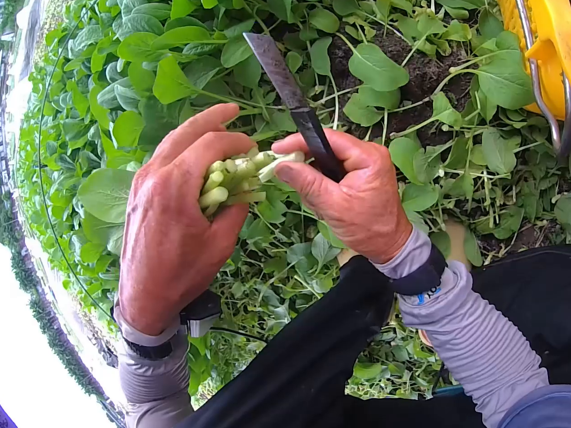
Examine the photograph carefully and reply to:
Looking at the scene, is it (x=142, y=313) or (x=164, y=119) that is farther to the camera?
(x=164, y=119)

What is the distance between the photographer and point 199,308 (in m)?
0.22

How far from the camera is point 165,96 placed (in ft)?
1.01

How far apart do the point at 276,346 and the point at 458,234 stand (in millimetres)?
363

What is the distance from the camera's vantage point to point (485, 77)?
8.47 inches

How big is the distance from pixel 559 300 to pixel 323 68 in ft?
1.56

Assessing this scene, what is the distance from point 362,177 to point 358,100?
0.671 feet

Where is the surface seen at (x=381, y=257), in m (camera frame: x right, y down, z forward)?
(0.083, 0.038, 0.229)

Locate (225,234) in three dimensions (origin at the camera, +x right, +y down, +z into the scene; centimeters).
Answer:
(-4.3, 1.4, 19.2)

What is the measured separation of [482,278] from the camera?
1.090ft

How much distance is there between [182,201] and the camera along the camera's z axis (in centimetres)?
15.8

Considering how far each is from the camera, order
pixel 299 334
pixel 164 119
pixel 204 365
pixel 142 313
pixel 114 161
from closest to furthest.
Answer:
pixel 142 313, pixel 299 334, pixel 164 119, pixel 114 161, pixel 204 365

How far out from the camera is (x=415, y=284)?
22.6cm

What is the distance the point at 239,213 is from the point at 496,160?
35.3 centimetres

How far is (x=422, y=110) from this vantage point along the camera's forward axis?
13.80 inches

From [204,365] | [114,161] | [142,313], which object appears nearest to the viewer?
[142,313]

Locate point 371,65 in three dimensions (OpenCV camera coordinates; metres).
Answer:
(0.098, -0.182, 0.289)

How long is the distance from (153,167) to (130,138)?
24.8 cm

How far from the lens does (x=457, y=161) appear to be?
338 mm

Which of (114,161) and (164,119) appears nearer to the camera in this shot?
(164,119)

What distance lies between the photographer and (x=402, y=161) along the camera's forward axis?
0.34 m

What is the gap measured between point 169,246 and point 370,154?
159mm
